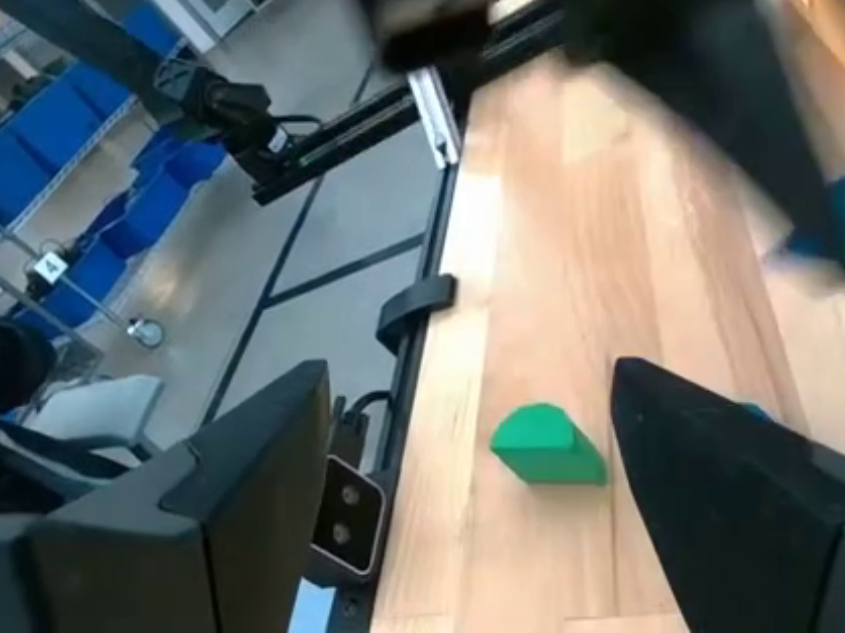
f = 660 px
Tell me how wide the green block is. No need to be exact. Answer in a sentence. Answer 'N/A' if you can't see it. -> To fit around the green block, the fingers should spread 40 mm.
